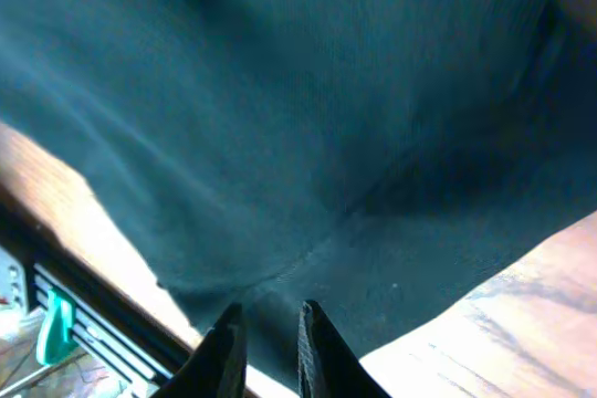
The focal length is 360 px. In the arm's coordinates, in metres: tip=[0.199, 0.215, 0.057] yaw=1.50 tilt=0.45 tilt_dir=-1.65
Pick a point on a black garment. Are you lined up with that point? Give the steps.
Black garment: at (333, 150)
Spot straight below the gripper: (347, 218)
Gap right in the image ≈ -0.008 m
Gap up in the image ≈ 0.030 m
Image right, in the arm's axes = (cos(yaw), sin(yaw)) = (cos(1.50), sin(1.50)) = (0.071, 0.997)
Image up, in the arm's axes = (-sin(yaw), cos(yaw)) = (-0.997, 0.071)
Move = gap right × image right + gap up × image up = -0.008 × (0.071, 0.997) + 0.030 × (-0.997, 0.071) = (-0.030, -0.006) m
New position = tip + move = (0.199, 0.215) + (-0.030, -0.006) = (0.169, 0.209) m
Length of the move = √((-0.030)² + (-0.006)²) = 0.031 m
Lined up (within 0.02 m)? 0.031 ≥ 0.02, so no
